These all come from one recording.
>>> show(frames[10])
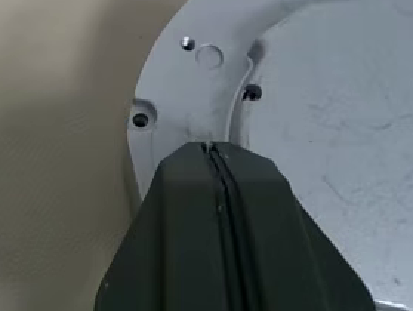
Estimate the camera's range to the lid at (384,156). 4.2 inches
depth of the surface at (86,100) 4.9 inches
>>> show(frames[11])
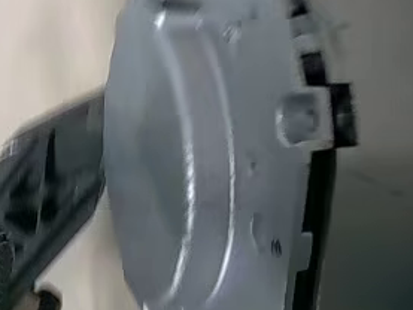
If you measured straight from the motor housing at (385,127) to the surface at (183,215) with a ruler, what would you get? 1.3 inches
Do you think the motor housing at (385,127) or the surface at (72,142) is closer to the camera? the motor housing at (385,127)
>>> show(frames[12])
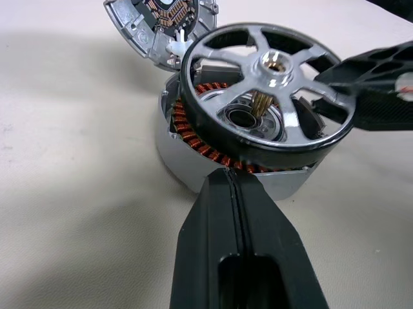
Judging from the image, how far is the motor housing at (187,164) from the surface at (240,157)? 1.0 inches
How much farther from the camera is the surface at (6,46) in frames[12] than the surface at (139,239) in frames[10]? 4.3 inches
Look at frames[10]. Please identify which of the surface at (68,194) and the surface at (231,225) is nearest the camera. the surface at (231,225)
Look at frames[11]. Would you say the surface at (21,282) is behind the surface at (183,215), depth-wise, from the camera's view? yes
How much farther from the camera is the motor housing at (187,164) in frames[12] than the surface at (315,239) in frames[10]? 1.9 inches
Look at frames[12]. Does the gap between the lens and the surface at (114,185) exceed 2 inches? yes
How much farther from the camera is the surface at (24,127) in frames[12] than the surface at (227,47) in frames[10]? 0.9 inches
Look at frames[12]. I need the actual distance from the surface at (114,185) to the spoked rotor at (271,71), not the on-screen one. 3.5 inches
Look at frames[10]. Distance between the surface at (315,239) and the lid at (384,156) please 1.7 inches
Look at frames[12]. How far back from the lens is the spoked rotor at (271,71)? 4.1 inches
